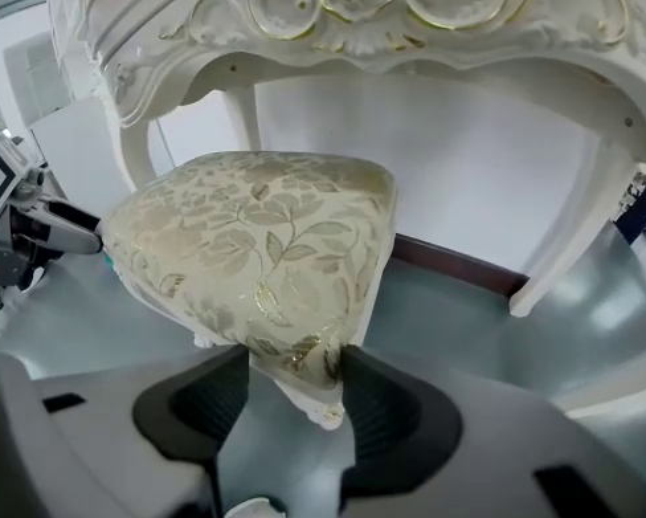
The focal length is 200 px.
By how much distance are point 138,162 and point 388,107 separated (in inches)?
22.28

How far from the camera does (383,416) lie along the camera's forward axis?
0.207 feet

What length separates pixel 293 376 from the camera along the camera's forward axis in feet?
0.288

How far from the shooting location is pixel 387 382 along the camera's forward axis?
0.209ft

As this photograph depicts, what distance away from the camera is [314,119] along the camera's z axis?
0.492 meters

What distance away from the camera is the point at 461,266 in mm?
577

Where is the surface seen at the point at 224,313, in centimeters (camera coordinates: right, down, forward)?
(-4.9, 2.7, 9.0)

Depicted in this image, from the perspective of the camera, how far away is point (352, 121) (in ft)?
1.502

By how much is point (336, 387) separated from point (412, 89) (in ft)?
1.785

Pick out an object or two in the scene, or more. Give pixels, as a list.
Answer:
- grey floor (473, 314)

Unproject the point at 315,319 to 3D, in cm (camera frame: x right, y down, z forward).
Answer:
(-0.3, 2.8, 8.9)

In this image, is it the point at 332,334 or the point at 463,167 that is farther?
the point at 463,167

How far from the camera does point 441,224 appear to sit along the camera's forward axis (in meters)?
0.543

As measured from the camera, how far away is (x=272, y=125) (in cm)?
54.9

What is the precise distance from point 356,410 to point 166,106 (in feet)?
1.102

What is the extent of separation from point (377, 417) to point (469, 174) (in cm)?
55.6

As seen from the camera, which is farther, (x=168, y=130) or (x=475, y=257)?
(x=168, y=130)

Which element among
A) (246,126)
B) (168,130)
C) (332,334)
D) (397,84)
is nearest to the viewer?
(332,334)
